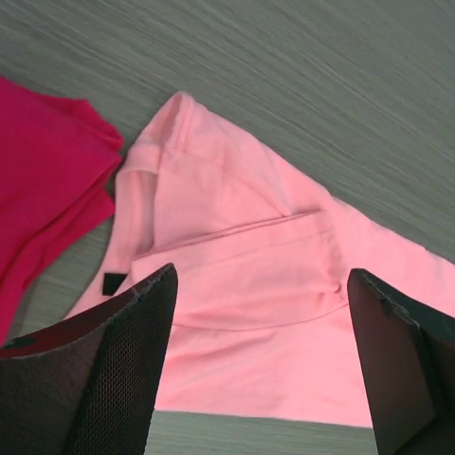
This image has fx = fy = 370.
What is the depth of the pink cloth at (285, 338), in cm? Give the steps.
Physical span ≈ 21.0 cm
Edges: (240, 414), (361, 214)
Span in the image = √((361 − 240)² + (414 − 214)²) = 234 px
Depth = focal length × physical span / span in the image = 370 × 21.0 / 234 = 33.2 cm
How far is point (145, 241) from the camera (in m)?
0.272
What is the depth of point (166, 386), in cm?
27.5
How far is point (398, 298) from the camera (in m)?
0.109
